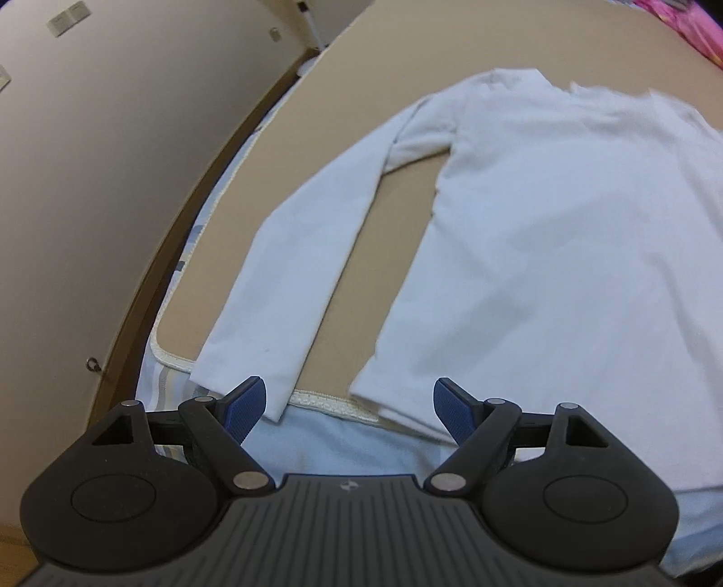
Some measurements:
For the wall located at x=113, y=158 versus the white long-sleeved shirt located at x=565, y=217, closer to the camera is the white long-sleeved shirt.
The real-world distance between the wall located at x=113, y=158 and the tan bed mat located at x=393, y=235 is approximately one hundred twenty centimetres.
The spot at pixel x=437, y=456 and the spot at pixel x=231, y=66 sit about one hundred eighty-seven centimetres from each other.
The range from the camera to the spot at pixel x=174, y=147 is one hundred fourteen centimetres.
